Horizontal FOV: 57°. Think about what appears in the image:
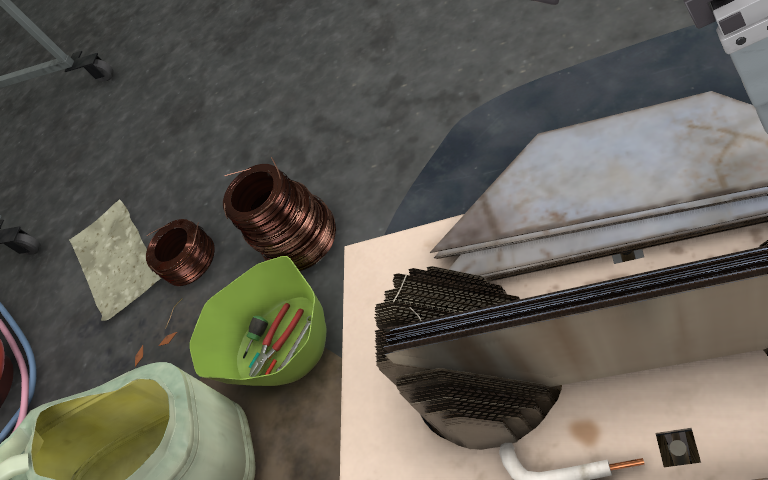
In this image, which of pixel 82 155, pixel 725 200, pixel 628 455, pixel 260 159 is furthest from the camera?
pixel 82 155

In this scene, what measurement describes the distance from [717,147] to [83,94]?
7.488ft

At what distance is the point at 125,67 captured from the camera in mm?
2358

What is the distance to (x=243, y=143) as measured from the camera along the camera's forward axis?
1888 millimetres

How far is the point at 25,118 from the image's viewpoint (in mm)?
2453

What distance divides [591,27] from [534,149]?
3.741ft

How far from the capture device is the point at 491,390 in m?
0.469

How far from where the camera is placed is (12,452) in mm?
1267

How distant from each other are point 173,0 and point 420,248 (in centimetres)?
219.0

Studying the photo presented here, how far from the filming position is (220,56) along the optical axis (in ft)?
7.081

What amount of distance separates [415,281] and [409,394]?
7.9 centimetres

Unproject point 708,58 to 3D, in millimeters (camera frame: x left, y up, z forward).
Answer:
(-272, 152, 589)

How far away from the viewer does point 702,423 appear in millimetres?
442

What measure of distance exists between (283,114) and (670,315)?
1.586 m

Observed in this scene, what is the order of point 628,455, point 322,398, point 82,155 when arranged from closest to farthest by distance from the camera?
point 628,455
point 322,398
point 82,155

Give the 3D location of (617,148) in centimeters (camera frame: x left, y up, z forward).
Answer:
(-18.5, 7.3, 55.8)

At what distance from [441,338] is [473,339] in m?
0.019

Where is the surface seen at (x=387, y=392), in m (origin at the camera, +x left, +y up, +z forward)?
(-0.003, -0.118, 0.543)

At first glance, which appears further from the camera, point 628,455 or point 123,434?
point 123,434

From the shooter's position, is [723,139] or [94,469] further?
[94,469]

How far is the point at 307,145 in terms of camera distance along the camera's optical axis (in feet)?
5.837

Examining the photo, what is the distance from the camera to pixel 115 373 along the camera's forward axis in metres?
1.631

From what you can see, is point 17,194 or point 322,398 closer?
point 322,398
